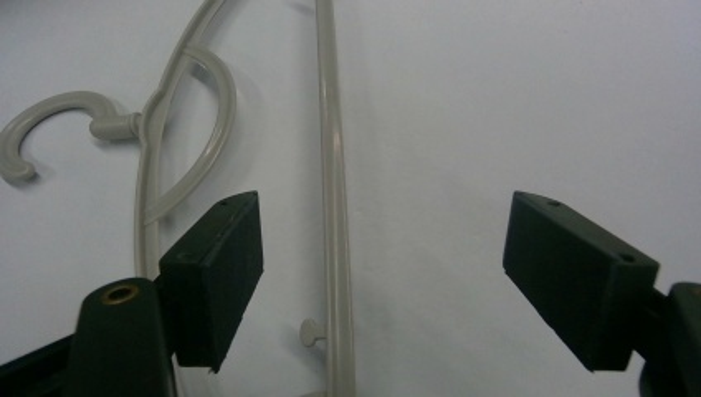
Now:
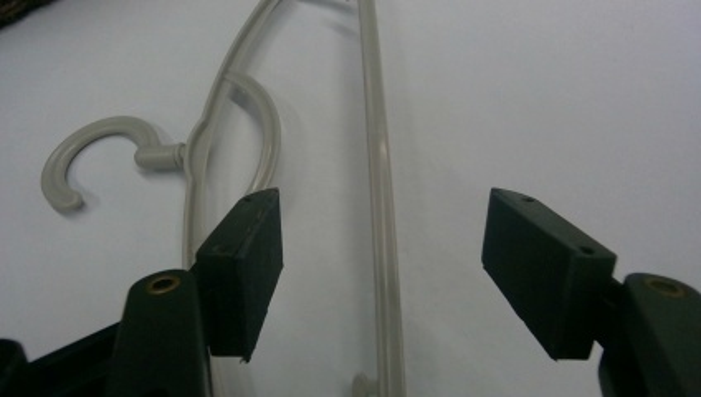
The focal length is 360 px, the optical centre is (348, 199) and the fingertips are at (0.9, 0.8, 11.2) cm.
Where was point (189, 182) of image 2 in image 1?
[144, 148]
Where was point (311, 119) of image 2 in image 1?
[270, 91]
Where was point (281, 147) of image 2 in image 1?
[239, 117]
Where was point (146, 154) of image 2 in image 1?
[101, 124]
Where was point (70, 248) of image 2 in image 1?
[21, 219]
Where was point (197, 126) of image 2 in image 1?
[154, 96]
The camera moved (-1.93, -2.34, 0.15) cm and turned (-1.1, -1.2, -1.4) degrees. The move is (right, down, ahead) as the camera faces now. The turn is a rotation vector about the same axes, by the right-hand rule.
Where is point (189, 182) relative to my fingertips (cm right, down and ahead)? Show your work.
In image 1: (144, 148)
Lens distortion: small
With the camera's turn undone = (144, 148) rotated by (1.1, 1.2, 1.4) degrees = (155, 137)
Shift in y = 137 − 182 = -45 px
Pixels from centre = 137 − 199 = -62 px
Depth = (focal length × move down − pixels from centre × move ahead) / shift = (360 × (-2.34) − (-62) × 0.15) / (-45) = (-842.4 − (-9.3)) / (-45) = -833.1 / (-45) = 18.5 cm
Right of the camera = (x − centre x) × depth / focal length = (189 − 348) × 18.5 / 360 = -8.2 cm
Down from the camera = (y − centre y) × depth / focal length = (182 − 199) × 18.5 / 360 = -0.9 cm
Offset = (right, down, depth) − fingertips = (-8.2, -0.9, 18.5) − (0.9, 0.8, 11.2) = (-9.1, -1.7, 7.3) cm
Would closing now pinch that exact spot? no
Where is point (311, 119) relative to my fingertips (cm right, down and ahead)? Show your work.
In image 1: (270, 91)
Lens distortion: small
With the camera's turn undone = (270, 91) rotated by (1.1, 1.2, 1.4) degrees = (280, 82)
Shift in y = 82 − 119 = -37 px
Pixels from centre = 82 − 199 = -117 px
Depth = (focal length × move down − pixels from centre × move ahead) / shift = (360 × (-2.34) − (-117) × 0.15) / (-37) = (-842.4 − (-17.55)) / (-37) = -824.85 / (-37) = 22.3 cm
Right of the camera = (x − centre x) × depth / focal length = (311 − 348) × 22.3 / 360 = -2.3 cm
Down from the camera = (y − centre y) × depth / focal length = (119 − 199) × 22.3 / 360 = -5.0 cm
Offset = (right, down, depth) − fingertips = (-2.3, -5.0, 22.3) − (0.9, 0.8, 11.2) = (-3.2, -5.8, 11.1) cm
Would closing now pinch that exact spot? no
